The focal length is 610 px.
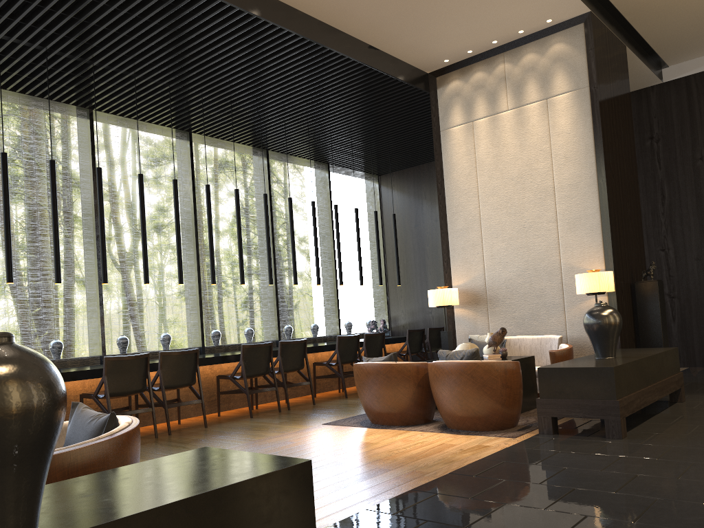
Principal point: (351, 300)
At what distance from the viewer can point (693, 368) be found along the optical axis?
28.3 feet

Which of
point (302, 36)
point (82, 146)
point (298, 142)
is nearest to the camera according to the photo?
point (302, 36)

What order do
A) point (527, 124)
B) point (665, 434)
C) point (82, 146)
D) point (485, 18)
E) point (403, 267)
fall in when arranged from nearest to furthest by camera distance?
1. point (665, 434)
2. point (485, 18)
3. point (527, 124)
4. point (82, 146)
5. point (403, 267)

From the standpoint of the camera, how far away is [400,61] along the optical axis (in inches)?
296

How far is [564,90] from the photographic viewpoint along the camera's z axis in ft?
22.5

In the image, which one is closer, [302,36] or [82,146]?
[302,36]

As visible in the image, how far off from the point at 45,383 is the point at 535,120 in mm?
6767

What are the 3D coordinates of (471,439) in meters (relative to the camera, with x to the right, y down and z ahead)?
(0.93, 1.09, 4.73)

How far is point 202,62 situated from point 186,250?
302 cm

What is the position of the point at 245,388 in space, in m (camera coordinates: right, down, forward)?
(-1.28, 1.07, 7.31)

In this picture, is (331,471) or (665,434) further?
(665,434)

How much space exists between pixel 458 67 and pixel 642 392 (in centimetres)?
482

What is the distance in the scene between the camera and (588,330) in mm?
5153

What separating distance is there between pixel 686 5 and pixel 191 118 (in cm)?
630

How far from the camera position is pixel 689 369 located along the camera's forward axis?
847 centimetres

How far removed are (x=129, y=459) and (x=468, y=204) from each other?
5960mm

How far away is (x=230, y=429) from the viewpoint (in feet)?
20.0

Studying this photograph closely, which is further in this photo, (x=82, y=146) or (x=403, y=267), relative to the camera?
(x=403, y=267)

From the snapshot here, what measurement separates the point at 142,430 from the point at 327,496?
3.63m

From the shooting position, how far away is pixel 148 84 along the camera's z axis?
7126mm

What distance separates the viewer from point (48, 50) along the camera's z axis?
6.26 m

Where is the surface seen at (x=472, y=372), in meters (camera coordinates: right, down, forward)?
(0.97, 0.58, 4.88)

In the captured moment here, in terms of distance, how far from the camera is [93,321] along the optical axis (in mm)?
7652
